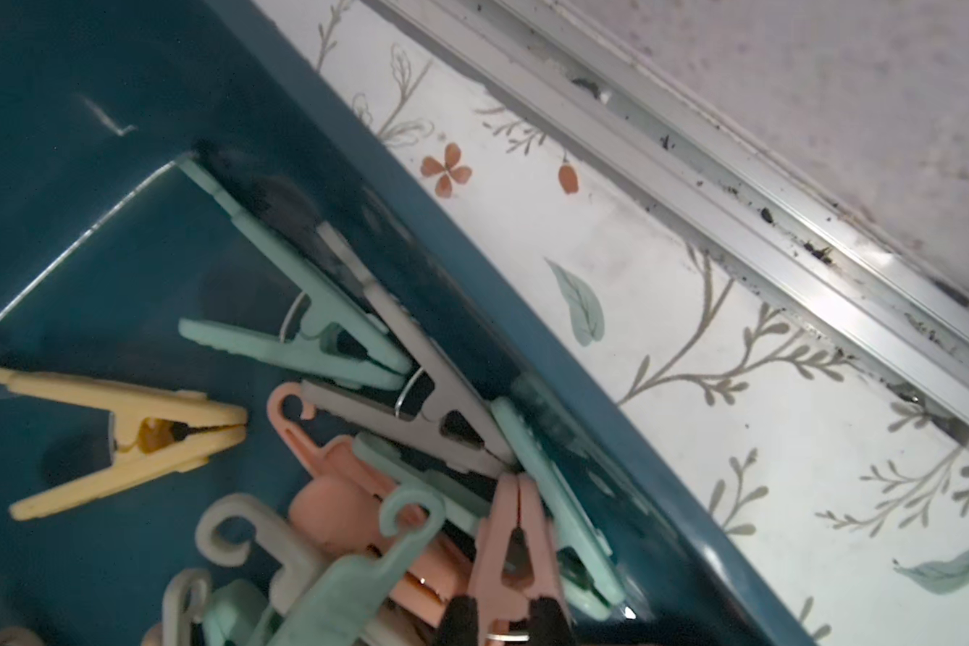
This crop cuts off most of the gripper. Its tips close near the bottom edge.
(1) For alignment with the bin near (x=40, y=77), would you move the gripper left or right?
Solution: To reach the bin near (x=40, y=77), the hand has to go left.
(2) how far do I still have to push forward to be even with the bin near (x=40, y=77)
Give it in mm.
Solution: Looking down the gripper's axis, the fingertips are behind the bin near (x=40, y=77) by 52 mm.
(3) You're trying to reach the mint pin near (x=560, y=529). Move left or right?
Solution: To center on the mint pin near (x=560, y=529), the arm must translate right.
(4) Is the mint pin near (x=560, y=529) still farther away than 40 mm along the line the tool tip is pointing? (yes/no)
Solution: no
